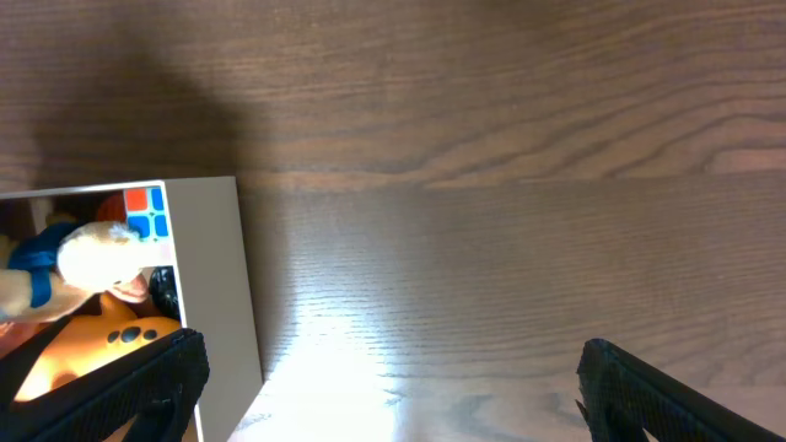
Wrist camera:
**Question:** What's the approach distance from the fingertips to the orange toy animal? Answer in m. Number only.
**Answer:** 0.155

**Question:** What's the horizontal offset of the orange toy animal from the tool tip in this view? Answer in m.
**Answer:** left 0.218

